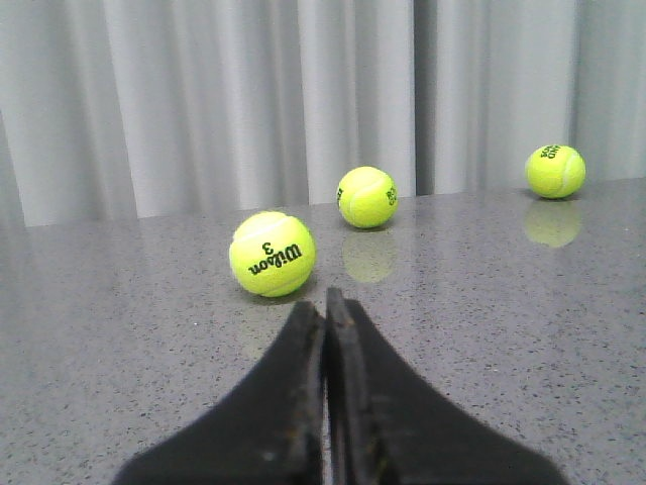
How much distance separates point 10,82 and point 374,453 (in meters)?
0.685

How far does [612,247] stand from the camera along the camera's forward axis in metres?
0.454

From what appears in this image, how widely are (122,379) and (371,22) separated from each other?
51.2cm

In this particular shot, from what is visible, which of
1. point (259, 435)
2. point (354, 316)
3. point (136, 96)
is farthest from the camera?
point (136, 96)

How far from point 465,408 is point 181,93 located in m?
0.541

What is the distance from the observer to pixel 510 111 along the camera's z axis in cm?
68.3

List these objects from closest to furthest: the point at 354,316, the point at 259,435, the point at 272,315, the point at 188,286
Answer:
1. the point at 259,435
2. the point at 354,316
3. the point at 272,315
4. the point at 188,286

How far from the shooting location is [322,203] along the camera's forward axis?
0.678 meters

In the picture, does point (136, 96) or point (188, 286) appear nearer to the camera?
point (188, 286)

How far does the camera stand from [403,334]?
1.077 feet

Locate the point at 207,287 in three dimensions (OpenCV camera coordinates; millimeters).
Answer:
(-100, 58, 426)

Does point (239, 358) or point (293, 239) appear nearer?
point (239, 358)

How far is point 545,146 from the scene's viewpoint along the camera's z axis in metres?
0.684

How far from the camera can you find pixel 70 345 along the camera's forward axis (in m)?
0.346

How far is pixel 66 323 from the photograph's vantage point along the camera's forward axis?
37.9cm

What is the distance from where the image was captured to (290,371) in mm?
85

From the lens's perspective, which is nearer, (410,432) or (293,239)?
(410,432)

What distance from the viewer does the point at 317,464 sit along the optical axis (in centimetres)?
7.3

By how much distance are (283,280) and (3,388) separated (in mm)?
187

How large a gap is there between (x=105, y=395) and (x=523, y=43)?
2.061 feet

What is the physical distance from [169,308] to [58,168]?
0.363 metres

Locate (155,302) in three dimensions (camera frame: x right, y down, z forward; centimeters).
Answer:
(-13.6, 6.7, 40.4)

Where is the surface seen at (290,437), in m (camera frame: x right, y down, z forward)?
(-0.004, 0.028, 0.064)
